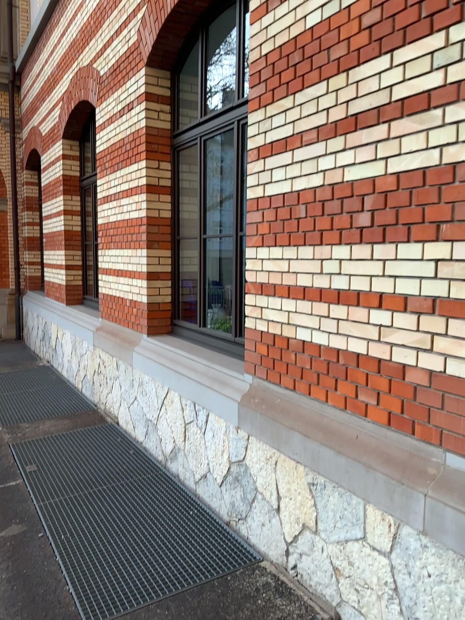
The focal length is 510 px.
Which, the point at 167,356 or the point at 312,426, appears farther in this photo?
the point at 167,356

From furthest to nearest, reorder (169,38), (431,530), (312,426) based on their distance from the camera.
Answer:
(169,38) > (312,426) > (431,530)

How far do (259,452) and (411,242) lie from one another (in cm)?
150

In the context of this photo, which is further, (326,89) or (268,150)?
(268,150)

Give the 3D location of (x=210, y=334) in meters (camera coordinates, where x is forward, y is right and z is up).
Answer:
(4.23, -0.17, -0.26)

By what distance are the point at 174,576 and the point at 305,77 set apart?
2.60m

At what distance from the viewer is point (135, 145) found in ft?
15.7

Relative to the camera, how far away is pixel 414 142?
2010 mm

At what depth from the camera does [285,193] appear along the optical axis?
2.76 metres

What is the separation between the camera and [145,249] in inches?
187

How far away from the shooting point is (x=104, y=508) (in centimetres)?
330

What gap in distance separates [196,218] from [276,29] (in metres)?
1.84

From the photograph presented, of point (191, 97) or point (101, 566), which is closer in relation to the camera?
point (101, 566)

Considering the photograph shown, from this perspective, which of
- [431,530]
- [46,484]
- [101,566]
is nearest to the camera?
[431,530]

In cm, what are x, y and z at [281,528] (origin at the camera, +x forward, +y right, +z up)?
(273, 26, -119)

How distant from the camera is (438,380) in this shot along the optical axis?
77.5 inches

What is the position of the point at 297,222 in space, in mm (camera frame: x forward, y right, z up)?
(2686, 347, 420)

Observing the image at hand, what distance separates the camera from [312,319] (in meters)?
2.62

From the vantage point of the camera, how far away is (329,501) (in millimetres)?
2381

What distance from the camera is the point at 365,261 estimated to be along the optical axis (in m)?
2.28

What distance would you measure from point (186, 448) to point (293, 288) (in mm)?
1659

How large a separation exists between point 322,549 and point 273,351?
104cm

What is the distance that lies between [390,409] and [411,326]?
0.38 metres
